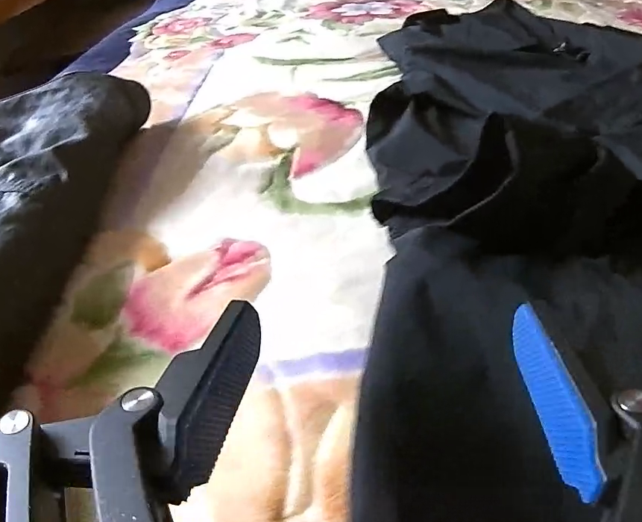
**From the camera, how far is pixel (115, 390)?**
18.4 cm

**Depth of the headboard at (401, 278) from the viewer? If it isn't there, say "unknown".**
unknown

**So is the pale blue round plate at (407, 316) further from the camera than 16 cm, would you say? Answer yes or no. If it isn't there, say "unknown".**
unknown

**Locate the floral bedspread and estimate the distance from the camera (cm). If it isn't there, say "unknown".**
(263, 156), 32.7 cm

